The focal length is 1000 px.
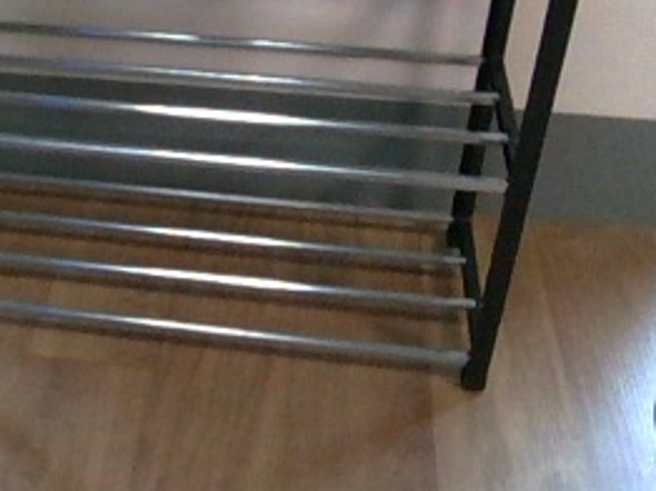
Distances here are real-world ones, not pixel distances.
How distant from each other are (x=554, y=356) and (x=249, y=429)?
25.7 centimetres

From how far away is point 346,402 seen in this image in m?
0.785

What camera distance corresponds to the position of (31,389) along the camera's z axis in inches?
29.91

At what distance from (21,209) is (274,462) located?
36.3 centimetres

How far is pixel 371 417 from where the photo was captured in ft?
2.550

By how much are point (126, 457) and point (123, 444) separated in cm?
1.1

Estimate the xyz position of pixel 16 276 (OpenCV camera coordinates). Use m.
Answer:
(-0.275, 0.029, 0.858)

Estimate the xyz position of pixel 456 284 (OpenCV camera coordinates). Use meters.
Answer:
(0.109, 0.032, 0.911)

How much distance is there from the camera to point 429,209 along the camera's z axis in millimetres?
959

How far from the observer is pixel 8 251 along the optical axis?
87.9 cm

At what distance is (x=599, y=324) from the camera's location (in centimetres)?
88.1

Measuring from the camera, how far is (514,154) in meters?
0.679

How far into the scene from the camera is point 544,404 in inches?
31.74

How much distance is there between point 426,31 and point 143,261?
32.5 cm

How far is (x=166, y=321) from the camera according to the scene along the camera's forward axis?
2.706 ft

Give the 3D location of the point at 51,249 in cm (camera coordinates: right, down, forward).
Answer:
(-25.2, 0.4, 89.0)

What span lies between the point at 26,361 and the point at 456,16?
0.467 m
